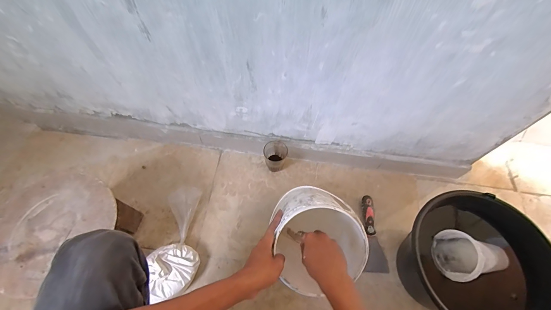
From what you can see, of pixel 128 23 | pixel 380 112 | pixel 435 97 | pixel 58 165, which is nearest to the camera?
pixel 128 23

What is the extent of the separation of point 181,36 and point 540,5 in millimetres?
554

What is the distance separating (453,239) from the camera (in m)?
0.545

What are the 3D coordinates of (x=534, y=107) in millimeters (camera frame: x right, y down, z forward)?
(513, -94, 516)

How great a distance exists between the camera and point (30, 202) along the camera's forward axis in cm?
53.7

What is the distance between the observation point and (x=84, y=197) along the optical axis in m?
0.550

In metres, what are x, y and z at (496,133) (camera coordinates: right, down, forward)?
(0.504, -0.049, 0.595)

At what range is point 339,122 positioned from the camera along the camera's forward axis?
64.3 centimetres

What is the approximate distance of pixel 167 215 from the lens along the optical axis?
697mm

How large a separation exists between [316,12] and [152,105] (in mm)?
475

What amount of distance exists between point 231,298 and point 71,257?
219 mm

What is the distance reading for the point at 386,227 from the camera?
0.704 meters

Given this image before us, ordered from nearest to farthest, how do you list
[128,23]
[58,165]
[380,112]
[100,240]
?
[100,240] < [128,23] < [380,112] < [58,165]

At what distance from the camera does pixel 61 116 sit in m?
0.760

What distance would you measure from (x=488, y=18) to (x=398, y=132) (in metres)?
0.299

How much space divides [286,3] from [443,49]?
0.271 meters

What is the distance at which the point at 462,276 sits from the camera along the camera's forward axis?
0.487 m

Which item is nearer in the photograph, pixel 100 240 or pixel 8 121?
pixel 100 240

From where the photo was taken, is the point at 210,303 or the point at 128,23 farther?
the point at 128,23

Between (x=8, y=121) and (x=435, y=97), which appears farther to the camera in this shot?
(x=8, y=121)

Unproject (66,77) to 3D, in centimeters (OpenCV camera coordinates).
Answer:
(-50.4, -18.7, 62.7)

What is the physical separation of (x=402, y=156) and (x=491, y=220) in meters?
0.242

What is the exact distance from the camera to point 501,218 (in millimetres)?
571
